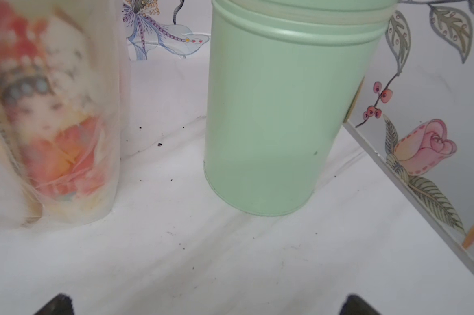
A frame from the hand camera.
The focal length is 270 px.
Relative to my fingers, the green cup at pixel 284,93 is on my right.
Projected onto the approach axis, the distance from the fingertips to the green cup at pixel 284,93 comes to ten centimetres.
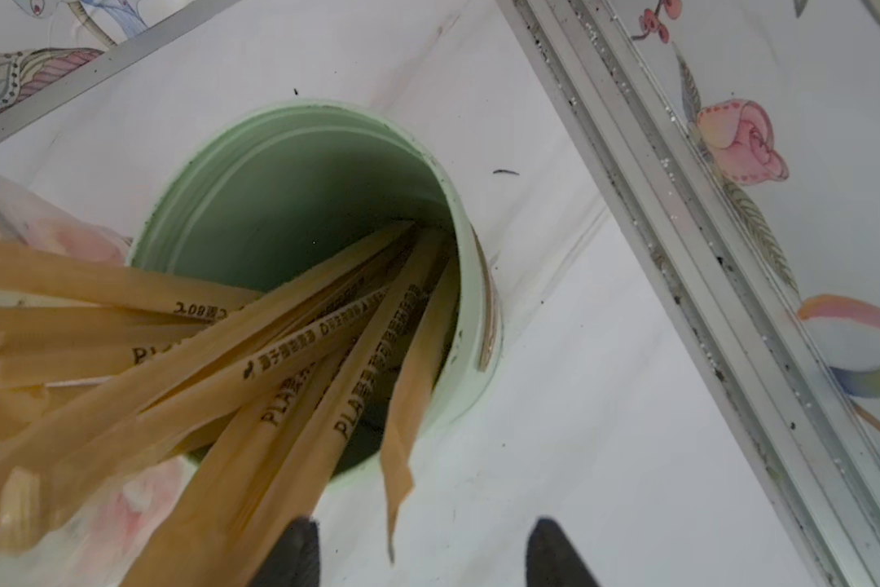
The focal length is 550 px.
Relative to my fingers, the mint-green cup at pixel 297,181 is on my left.
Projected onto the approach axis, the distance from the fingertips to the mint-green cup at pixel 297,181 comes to thirteen centimetres.
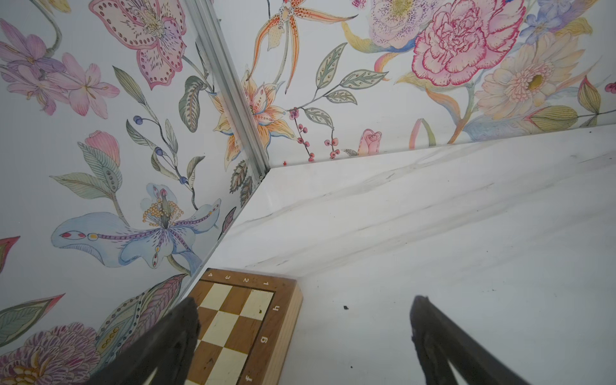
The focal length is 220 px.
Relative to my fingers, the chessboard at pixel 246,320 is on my left.
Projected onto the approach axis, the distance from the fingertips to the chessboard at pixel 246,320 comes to six centimetres.
